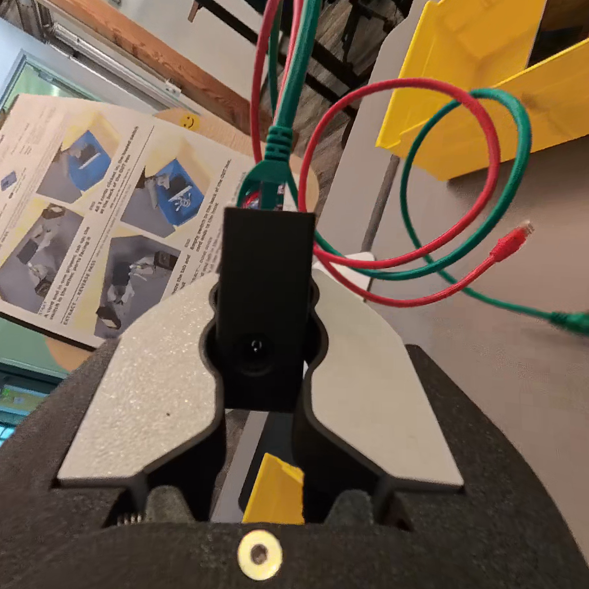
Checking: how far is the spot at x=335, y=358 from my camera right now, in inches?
3.5in
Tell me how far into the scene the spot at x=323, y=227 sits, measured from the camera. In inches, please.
27.1in
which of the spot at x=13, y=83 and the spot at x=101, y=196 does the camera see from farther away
The spot at x=13, y=83
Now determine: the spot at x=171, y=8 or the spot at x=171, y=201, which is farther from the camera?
The spot at x=171, y=8
